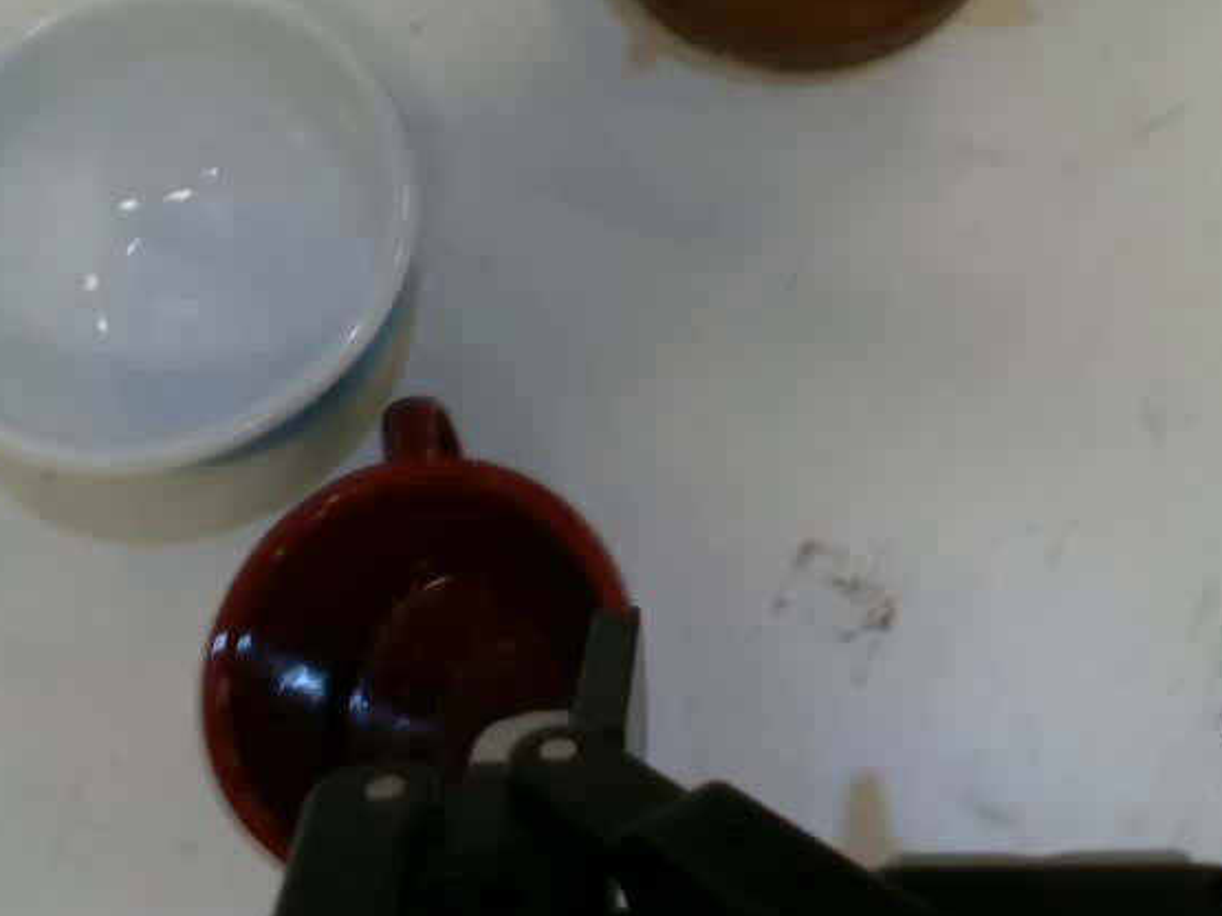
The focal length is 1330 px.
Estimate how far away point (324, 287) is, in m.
0.426
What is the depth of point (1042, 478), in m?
0.399
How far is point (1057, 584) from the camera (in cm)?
38.9
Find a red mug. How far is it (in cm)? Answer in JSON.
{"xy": [395, 646], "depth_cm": 39.0}
